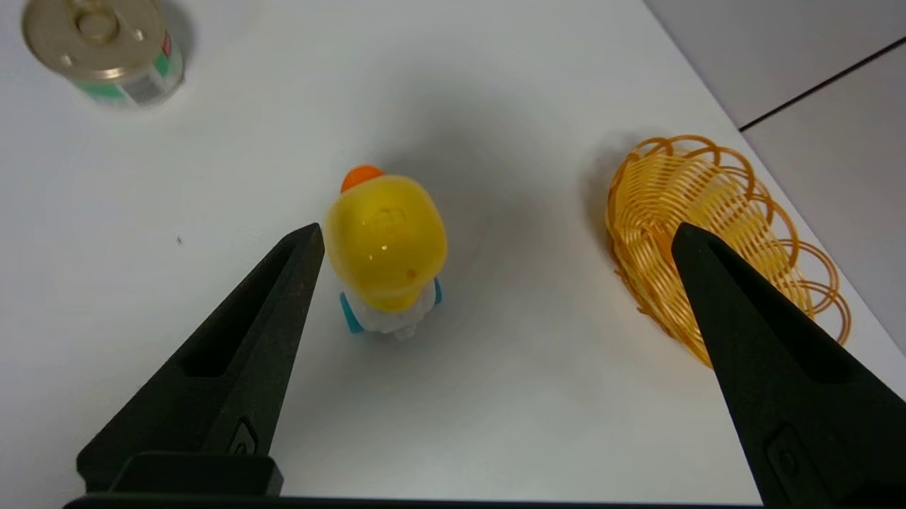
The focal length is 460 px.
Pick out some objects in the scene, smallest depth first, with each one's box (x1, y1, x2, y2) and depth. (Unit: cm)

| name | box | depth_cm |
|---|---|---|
| yellow duck toy | [323, 165, 447, 339] | 18.0 |
| tin can | [22, 0, 183, 108] | 25.3 |
| yellow wicker basket | [605, 135, 851, 366] | 30.4 |

